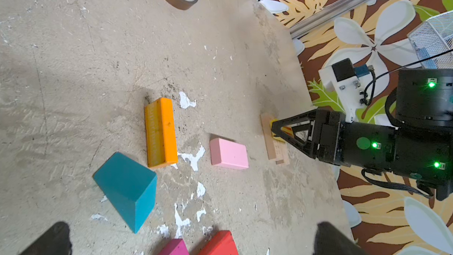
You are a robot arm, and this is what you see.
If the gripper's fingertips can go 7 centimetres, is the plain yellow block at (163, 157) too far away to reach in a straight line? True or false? True.
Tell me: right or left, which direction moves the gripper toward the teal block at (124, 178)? Left.
